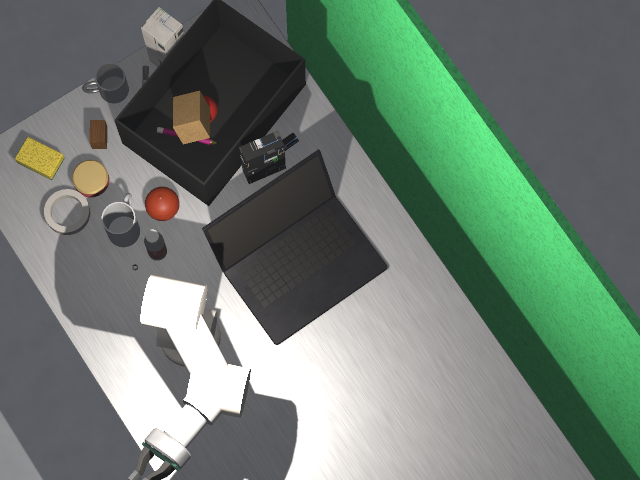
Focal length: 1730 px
Give me the range from the camera to the box seen at 161,35. [cm]
It's roughly 396 centimeters from the lens.
depth from camera for the sponge seen at 39,158
[cm]
It's about 408 centimeters away.
Given the surface at 240,37 and the surface at 111,7, return the one farther from the camera.
The surface at 111,7, it's more distant.
Can you tell me whether the mug seen at 109,83 or the surface at 554,224 is closer to the camera?
The surface at 554,224 is closest.
